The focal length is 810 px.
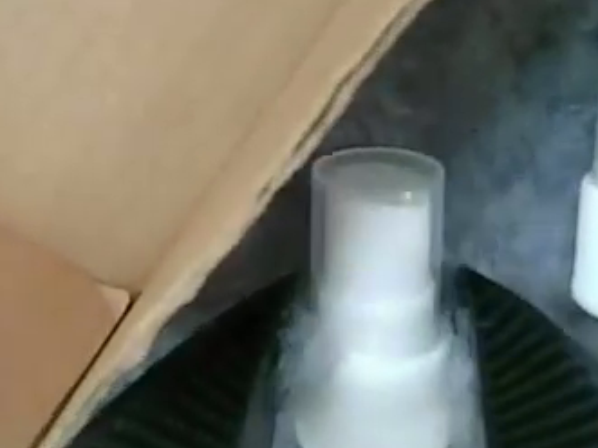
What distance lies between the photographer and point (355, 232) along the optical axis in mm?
105

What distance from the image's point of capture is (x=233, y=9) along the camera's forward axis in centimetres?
10.8

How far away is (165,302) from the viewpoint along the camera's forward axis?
0.272ft

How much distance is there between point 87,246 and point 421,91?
55mm

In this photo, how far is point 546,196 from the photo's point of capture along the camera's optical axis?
11.4cm

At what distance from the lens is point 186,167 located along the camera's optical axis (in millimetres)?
118

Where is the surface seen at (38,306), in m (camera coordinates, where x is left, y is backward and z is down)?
(0.036, -0.118, 0.011)

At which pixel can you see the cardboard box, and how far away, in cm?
(380, 22), 7.1 cm

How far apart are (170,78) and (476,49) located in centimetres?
4.2

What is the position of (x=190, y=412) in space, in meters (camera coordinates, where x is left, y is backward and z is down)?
(0.013, -0.100, 0.022)

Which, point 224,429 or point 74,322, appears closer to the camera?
point 224,429

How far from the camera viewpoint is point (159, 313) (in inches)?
3.27

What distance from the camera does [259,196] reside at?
77 millimetres

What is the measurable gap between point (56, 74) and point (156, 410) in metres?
0.048

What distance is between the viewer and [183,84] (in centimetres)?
11.3

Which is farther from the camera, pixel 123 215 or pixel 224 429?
pixel 123 215
